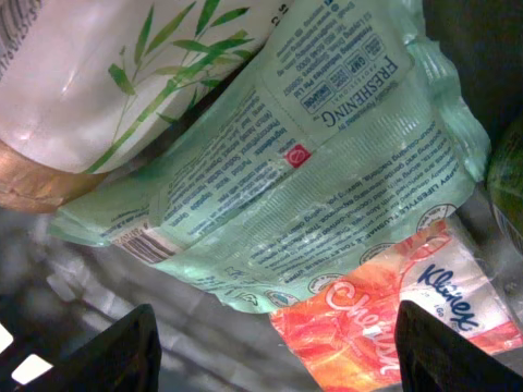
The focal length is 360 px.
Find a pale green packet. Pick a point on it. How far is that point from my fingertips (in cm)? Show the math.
Where the fingertips would meet: at (275, 322), depth ≈ 9.5 cm
Pale green packet: at (332, 154), depth ≈ 8.6 cm
Ahead = object depth - fingertip depth = 8.6 - 9.5 = -0.9 cm
Right of the fingertips ≈ 1.4 cm
Down from the fingertips ≈ -4.4 cm
Total distance = √(ahead² + right² + down²) = √((-0.9)² + 1.4² + (-4.4)²) = 4.7 cm
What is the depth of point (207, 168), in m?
0.094
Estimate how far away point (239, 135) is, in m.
0.090
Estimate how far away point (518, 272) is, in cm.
12.8
